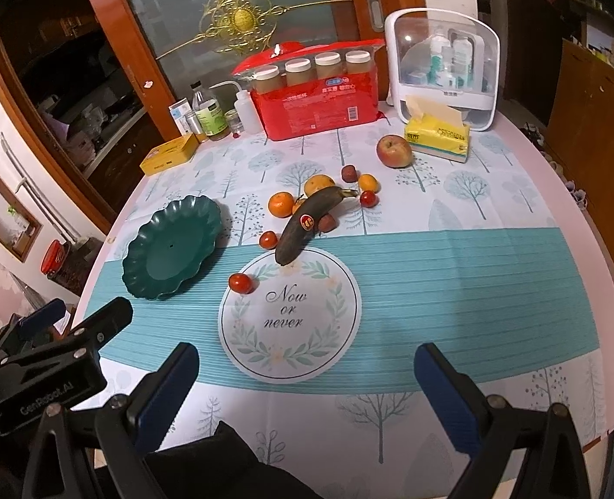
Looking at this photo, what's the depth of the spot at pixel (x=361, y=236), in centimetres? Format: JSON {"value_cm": 39.5}
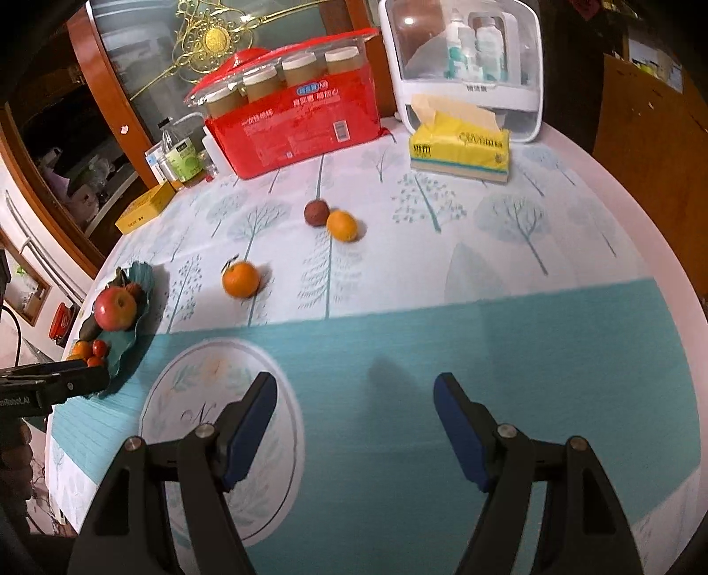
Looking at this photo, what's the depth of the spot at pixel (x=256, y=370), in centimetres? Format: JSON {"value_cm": 21.8}
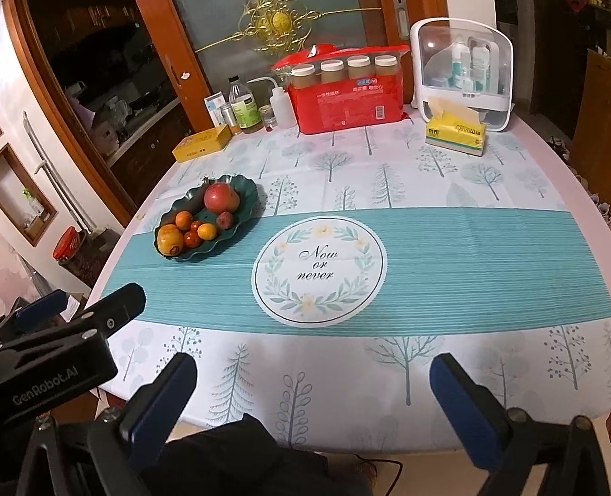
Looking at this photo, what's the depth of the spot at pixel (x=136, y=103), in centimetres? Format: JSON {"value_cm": 161.4}
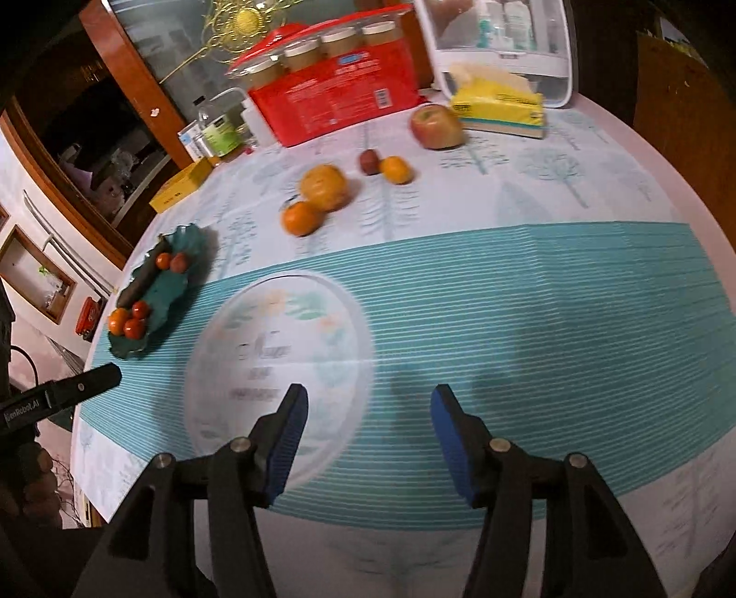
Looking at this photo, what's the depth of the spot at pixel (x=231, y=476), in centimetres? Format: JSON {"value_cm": 6.0}
